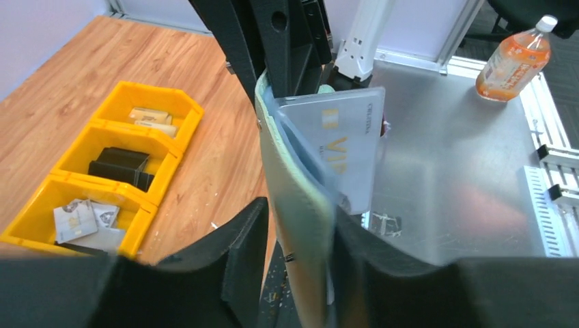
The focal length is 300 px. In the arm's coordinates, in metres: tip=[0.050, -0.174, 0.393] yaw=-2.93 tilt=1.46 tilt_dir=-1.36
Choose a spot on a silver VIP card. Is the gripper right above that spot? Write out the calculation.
Silver VIP card: at (332, 121)
Spot straight below the gripper: (293, 203)
Offset right in the picture ≈ 0.016 m
Offset up in the picture ≈ 0.023 m
Picture right, in the arm's axes = (cos(yaw), sin(yaw)) = (cos(-2.93), sin(-2.93)) = (-0.978, -0.210)
Picture up, in the arm's axes = (-sin(yaw), cos(yaw)) = (0.210, -0.978)
Move = offset right × picture right + offset up × picture up = 0.016 × (-0.978, -0.210) + 0.023 × (0.210, -0.978) = (-0.011, -0.026) m
Target = tip + move = (0.050, -0.174) + (-0.011, -0.026) = (0.039, -0.200) m
Length of the move = √((-0.011)² + (-0.026)²) = 0.028 m
Lined up (within 0.02 m)? 0.028 ≥ 0.02, so no
